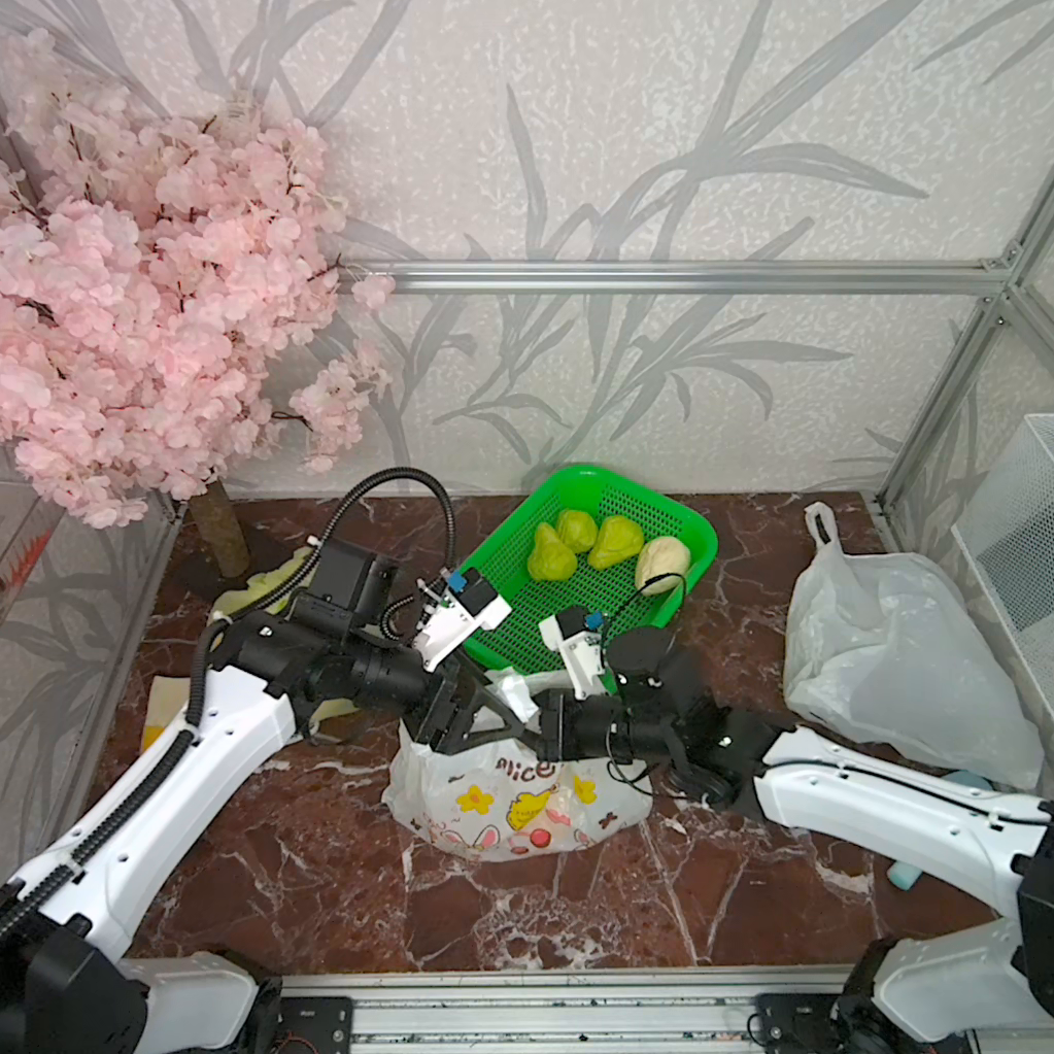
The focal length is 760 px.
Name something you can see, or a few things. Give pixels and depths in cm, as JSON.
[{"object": "green pear with stem", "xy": [549, 561], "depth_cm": 107.1}, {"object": "pink cherry blossom tree", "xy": [131, 304], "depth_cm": 73.2}]
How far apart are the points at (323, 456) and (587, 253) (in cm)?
42.5
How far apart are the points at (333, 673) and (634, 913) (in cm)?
48.6
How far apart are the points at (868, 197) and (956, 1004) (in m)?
0.851
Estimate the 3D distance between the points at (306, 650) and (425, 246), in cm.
62.2
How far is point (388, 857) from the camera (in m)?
0.871
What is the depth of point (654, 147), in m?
0.871
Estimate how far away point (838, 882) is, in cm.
84.9
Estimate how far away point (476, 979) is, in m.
0.797
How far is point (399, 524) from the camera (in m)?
1.207
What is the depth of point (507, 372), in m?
1.104
